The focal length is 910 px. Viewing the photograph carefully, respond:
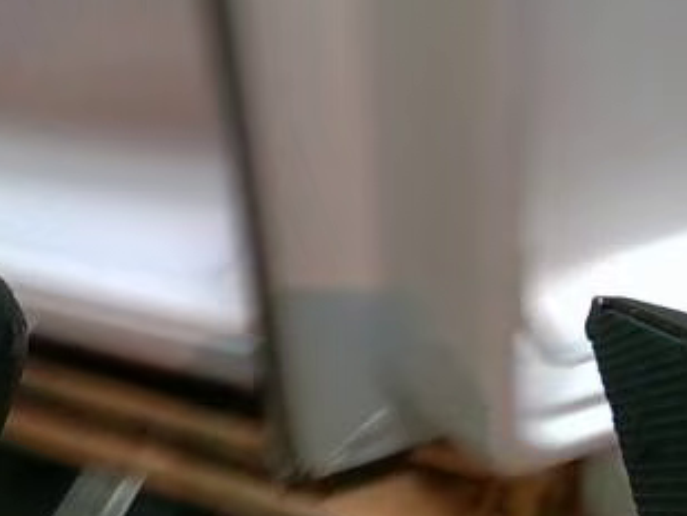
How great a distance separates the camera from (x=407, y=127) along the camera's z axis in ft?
0.823

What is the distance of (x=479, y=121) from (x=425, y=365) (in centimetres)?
8.8

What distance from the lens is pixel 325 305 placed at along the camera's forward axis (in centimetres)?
29.8

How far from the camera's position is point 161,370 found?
0.435m

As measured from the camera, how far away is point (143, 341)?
42.9 centimetres

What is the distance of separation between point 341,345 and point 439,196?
7.1 centimetres

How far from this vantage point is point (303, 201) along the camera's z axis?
27.6cm

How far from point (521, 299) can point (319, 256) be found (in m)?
0.062

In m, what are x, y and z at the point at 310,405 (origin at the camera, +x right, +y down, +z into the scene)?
(-0.012, 0.053, 0.327)

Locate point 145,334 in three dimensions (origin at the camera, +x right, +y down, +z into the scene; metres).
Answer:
(-0.094, 0.037, 0.426)

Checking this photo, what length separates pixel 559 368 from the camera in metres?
0.311

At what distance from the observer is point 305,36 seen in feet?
0.798

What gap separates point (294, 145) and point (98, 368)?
229 mm

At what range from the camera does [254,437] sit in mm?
377

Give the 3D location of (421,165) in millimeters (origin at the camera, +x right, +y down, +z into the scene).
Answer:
(21, -25, 257)

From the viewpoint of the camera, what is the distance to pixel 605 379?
108 mm

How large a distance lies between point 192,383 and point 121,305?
2.02 inches

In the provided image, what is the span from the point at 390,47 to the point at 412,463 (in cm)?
18.9

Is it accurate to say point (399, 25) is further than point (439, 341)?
No
